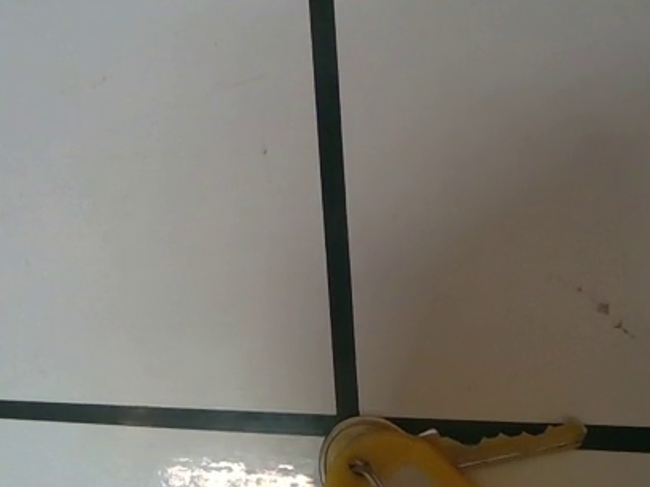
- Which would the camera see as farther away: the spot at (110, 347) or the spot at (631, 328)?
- The spot at (110, 347)
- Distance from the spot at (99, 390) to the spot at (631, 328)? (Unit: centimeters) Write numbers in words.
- Nine centimetres
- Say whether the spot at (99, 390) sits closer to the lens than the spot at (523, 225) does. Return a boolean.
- False
